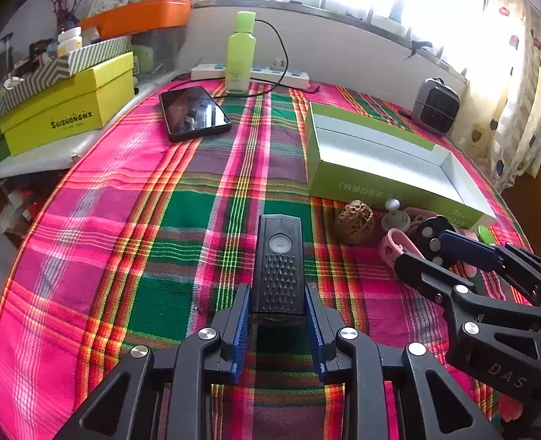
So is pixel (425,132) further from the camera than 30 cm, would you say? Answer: yes
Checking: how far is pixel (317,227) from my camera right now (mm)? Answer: 168 mm
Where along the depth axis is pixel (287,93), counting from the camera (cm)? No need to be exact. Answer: 38 cm
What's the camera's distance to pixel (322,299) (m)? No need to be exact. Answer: 0.13 m
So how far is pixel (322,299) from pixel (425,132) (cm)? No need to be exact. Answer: 51 cm
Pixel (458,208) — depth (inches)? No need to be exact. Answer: 7 in
